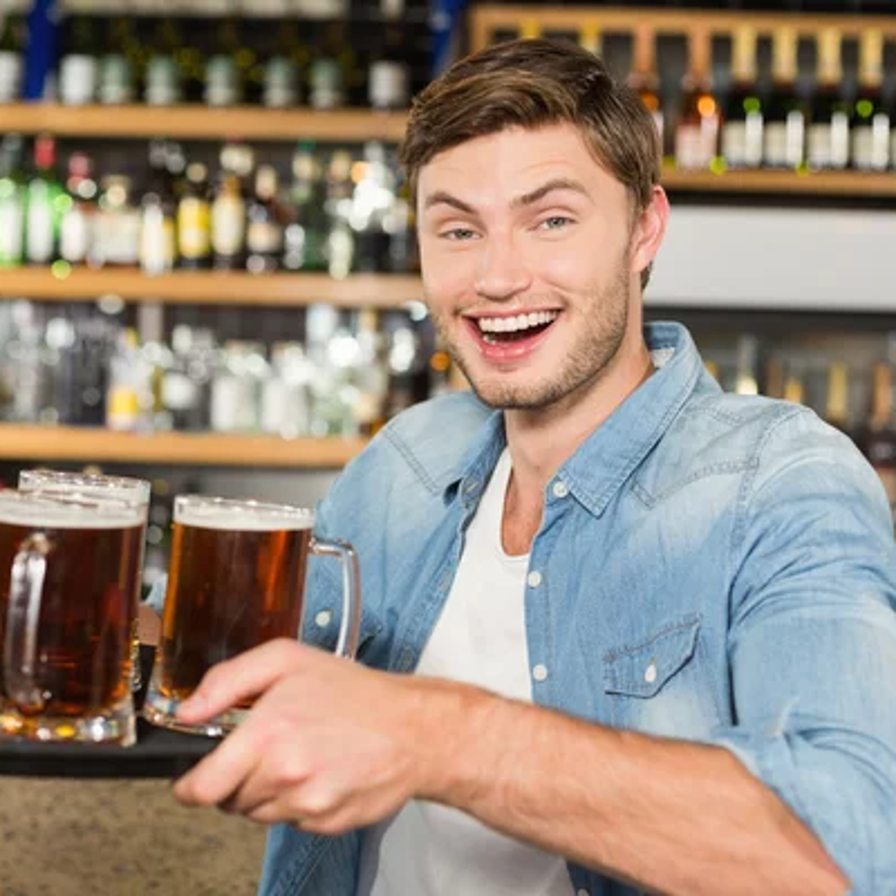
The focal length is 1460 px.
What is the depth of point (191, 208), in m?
3.342
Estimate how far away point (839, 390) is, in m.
3.387
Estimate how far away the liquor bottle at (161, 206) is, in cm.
333.3
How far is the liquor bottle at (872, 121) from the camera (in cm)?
331.4
